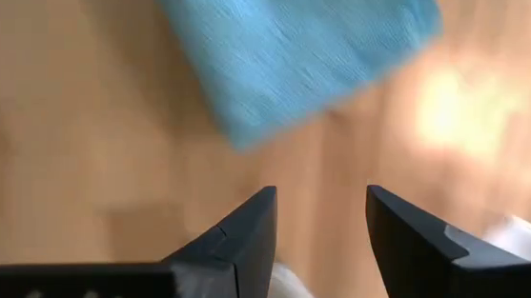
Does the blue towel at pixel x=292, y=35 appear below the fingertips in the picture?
no
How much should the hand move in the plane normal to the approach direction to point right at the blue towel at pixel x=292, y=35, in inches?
left 0.5 inches, then up 2.1 inches
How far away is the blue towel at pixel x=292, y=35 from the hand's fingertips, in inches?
about 4.1 inches
